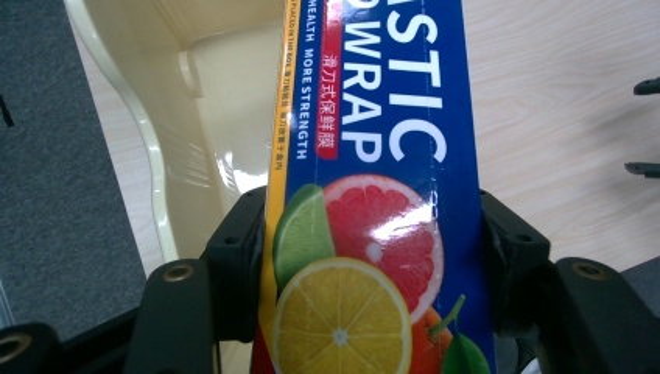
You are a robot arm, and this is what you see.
### Estimate the camera's range to the spot at pixel 84,83. Measure in meters. Number only.
1.026

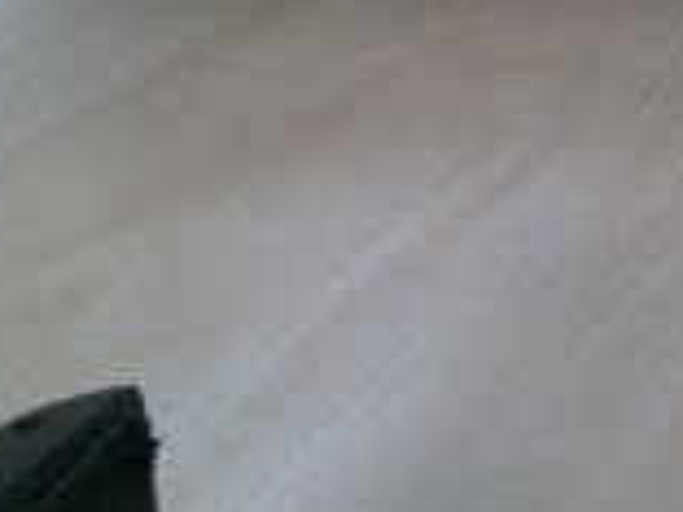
### Estimate the camera's range to the spot at pixel 72,37. Measure in meters. Number only.
0.213

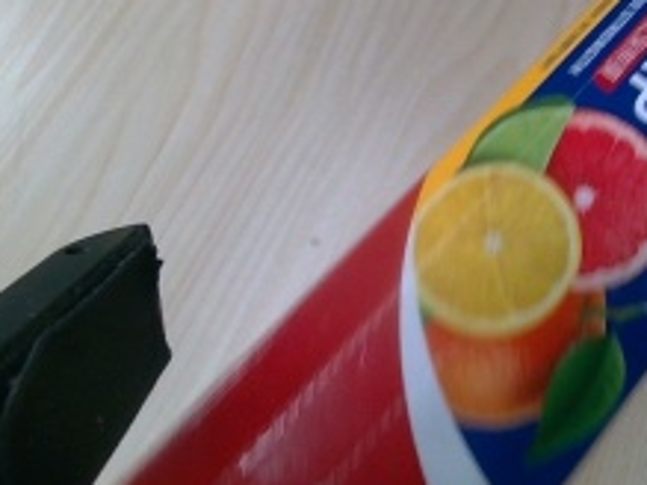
### Estimate the camera's range to the spot at pixel 527,54. Measure in meters. Number only.
0.263

